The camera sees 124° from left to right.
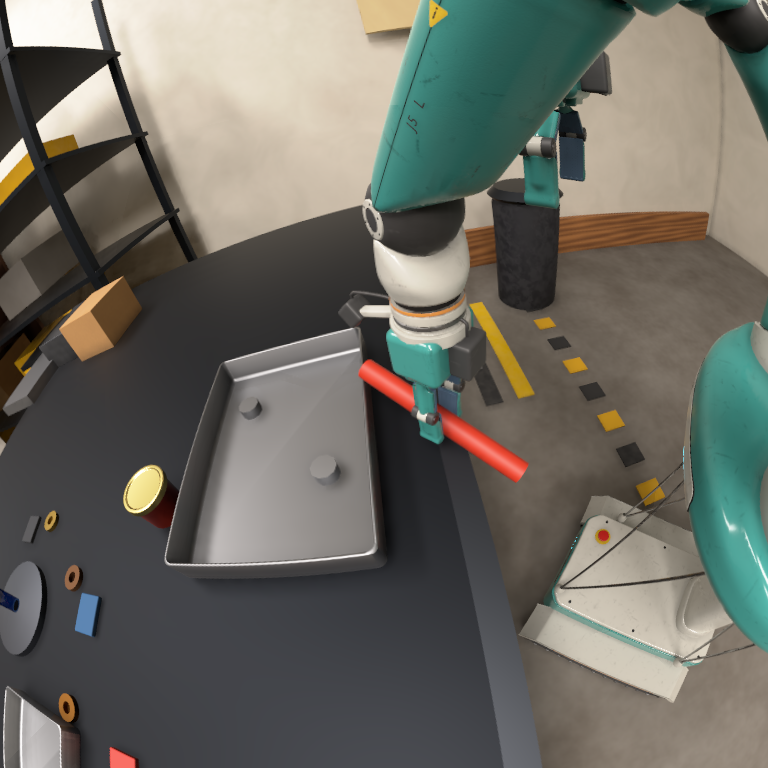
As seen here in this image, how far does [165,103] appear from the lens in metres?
1.45

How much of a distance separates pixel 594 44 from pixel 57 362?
151.7 centimetres

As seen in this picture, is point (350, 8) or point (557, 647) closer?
point (557, 647)

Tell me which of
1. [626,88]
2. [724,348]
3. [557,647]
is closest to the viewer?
[724,348]

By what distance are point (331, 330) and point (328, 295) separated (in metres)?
0.14

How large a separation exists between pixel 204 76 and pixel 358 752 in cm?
271.5

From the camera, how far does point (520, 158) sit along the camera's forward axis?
1961mm

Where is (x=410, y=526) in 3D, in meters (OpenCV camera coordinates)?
(0.026, 0.142, 0.334)

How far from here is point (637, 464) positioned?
43.84 inches

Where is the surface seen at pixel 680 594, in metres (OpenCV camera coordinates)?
(0.791, 0.562, 0.593)

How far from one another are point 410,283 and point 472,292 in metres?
2.07

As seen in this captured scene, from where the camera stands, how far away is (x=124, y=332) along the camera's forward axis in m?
0.91

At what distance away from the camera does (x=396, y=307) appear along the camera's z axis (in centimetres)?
28.1

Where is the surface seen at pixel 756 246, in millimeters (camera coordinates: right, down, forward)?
(3283, -1212, 1709)

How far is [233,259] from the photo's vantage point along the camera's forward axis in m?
1.09

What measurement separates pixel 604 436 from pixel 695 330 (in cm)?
109.8

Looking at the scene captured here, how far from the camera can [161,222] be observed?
155.8 centimetres

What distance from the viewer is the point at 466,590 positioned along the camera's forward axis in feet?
0.90

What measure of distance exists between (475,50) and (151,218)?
2747 millimetres

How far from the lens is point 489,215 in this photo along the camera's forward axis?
225.4cm

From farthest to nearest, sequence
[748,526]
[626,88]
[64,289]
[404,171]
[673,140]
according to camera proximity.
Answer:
[673,140] > [626,88] > [64,289] > [748,526] > [404,171]

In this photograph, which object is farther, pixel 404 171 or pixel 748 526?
pixel 748 526

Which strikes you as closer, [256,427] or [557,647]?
[256,427]
